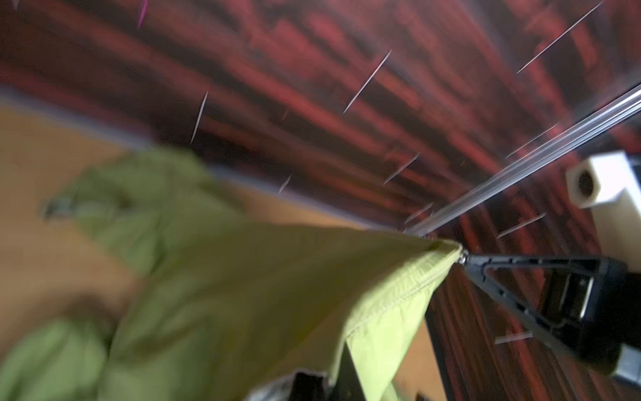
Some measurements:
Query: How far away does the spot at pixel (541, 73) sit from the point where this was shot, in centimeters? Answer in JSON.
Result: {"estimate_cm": 45.7}
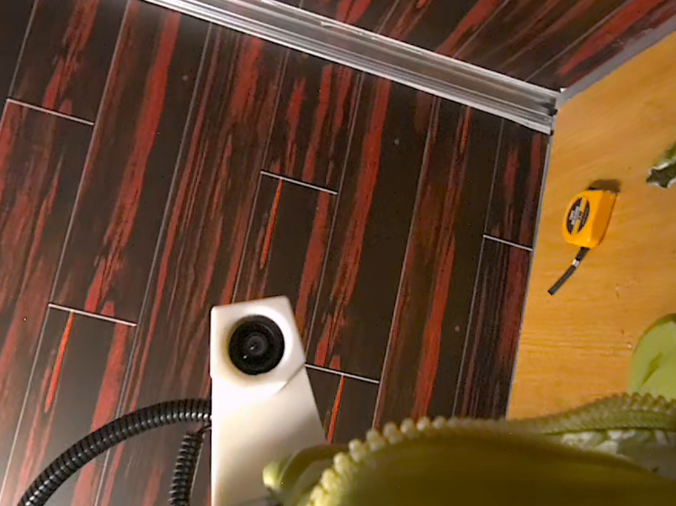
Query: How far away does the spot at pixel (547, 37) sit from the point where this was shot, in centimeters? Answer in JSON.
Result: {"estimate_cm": 72.4}
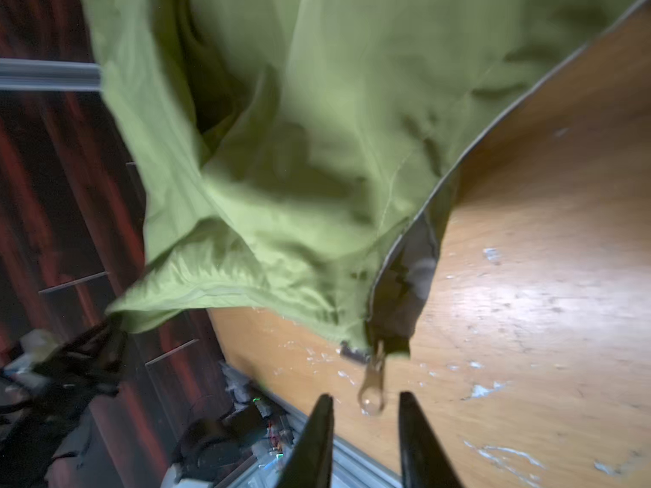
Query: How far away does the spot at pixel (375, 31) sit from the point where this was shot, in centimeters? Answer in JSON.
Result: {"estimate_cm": 11.9}
